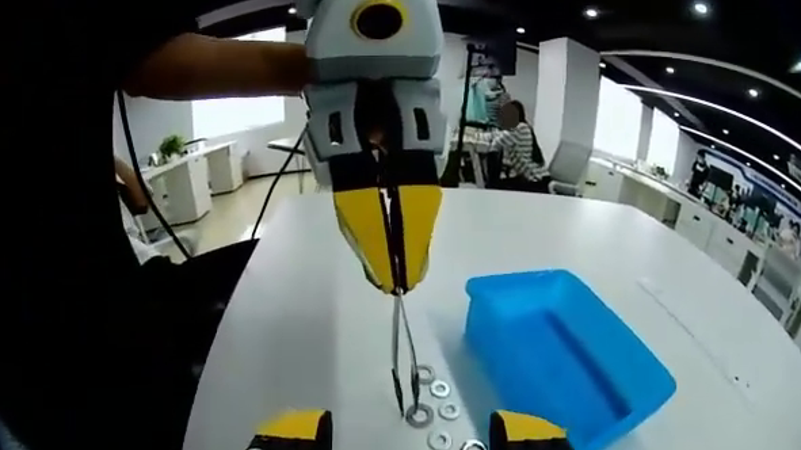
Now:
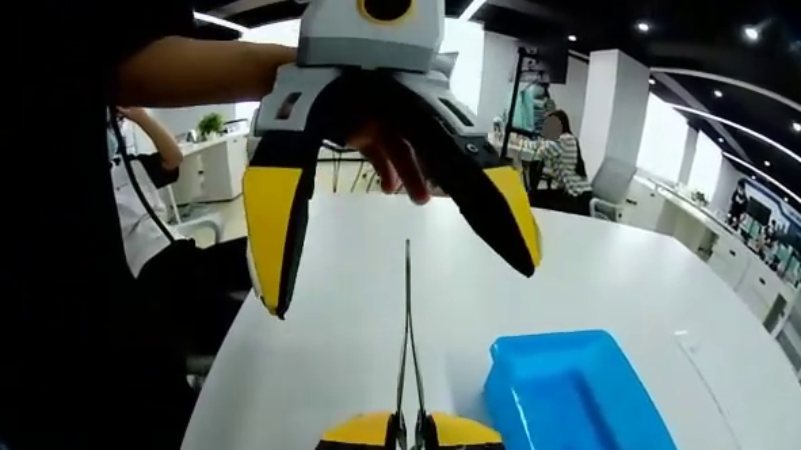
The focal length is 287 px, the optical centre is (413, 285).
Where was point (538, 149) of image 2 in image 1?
[493, 140]
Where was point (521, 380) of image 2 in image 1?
[499, 320]
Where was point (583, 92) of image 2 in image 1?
[535, 82]
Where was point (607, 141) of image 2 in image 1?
[562, 126]
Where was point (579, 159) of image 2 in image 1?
[535, 146]
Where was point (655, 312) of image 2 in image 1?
[618, 265]
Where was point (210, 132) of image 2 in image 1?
[171, 154]
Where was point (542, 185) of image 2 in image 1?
[502, 175]
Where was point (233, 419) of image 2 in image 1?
[239, 387]
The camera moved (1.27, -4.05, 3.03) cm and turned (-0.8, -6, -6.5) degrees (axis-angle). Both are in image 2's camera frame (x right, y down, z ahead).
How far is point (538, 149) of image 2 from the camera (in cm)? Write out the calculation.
Match in image 1: (493, 140)
Lens distortion: too large to triangulate
Depth ≈ 183.0 cm
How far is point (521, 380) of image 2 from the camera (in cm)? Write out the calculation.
Match in image 1: (499, 320)
Lens distortion: too large to triangulate
Depth ≈ 22.4 cm
